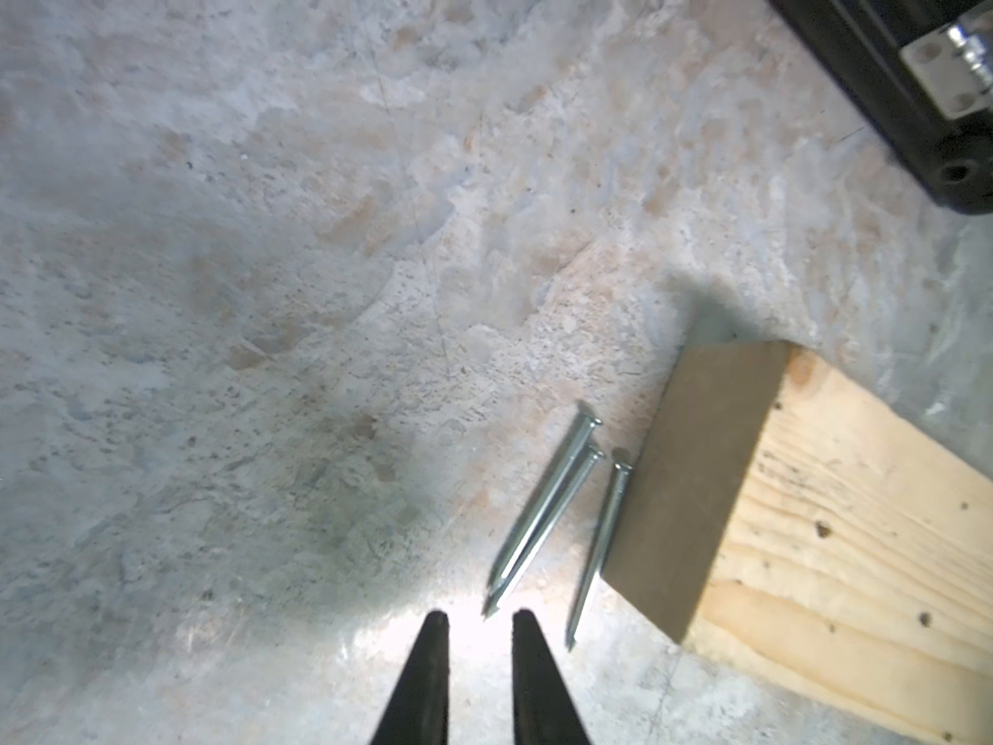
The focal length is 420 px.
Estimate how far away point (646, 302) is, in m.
0.14
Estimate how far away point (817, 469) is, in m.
0.11
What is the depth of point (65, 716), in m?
0.10
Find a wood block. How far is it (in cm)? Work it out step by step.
Pixel: (821, 553)
Endpoints: (827, 702), (930, 439)
Size in the image = sqrt((930 - 827)^2 + (702 - 439)^2) = 282 px
Physical size ≈ 7.7 cm
Depth = focal length * physical size / size in the image = 420 * 7.7 / 282 = 11.5 cm
